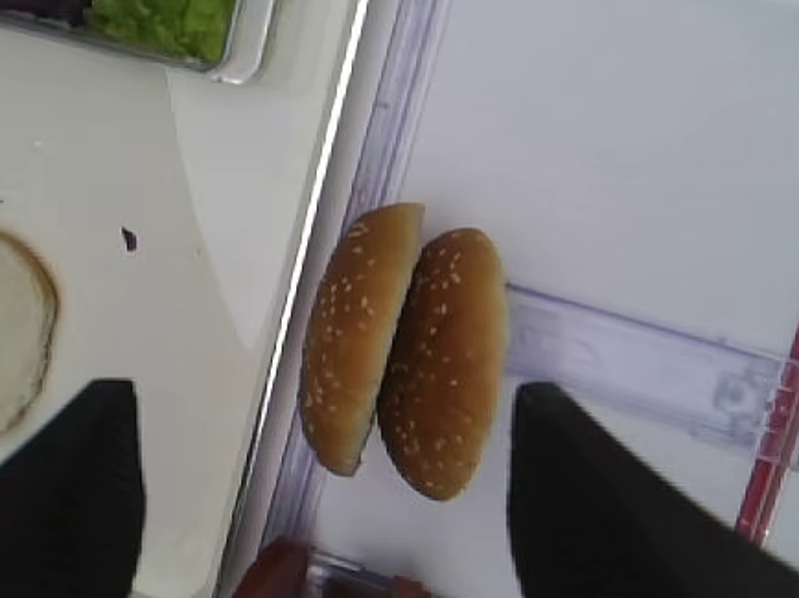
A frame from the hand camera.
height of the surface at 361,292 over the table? 8.9 cm
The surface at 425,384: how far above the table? 7.4 cm
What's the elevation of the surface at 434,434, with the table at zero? 7.8 cm
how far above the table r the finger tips 23.7 cm
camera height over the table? 35.2 cm
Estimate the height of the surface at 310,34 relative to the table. 0.0 cm
